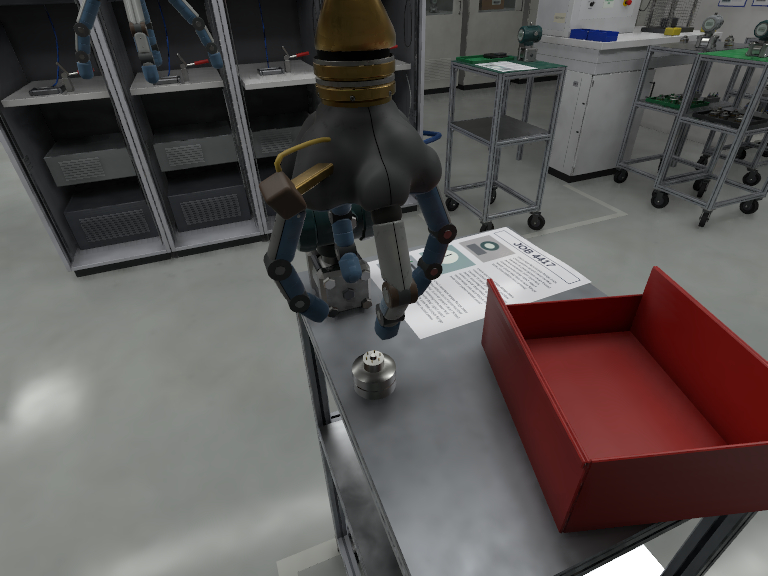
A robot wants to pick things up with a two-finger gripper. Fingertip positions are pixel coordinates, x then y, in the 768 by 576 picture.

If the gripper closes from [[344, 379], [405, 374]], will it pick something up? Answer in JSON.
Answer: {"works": true}

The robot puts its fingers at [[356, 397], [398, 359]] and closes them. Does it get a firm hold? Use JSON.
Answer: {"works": true}

